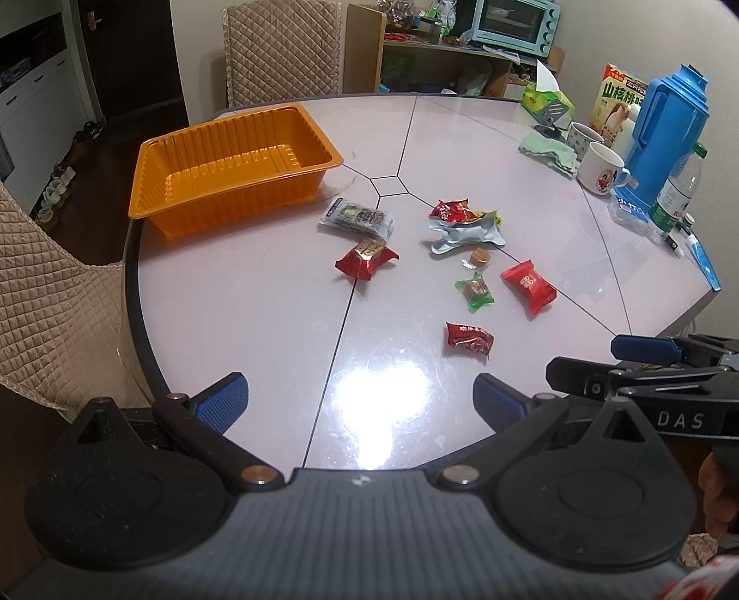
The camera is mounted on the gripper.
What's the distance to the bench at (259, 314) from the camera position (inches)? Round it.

14

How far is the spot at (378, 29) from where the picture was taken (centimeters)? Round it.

92

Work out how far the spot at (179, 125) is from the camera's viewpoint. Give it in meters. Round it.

2.10

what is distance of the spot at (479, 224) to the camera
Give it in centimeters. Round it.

42

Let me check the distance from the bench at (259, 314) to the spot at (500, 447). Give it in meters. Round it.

0.31

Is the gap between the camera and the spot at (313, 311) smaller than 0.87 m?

yes

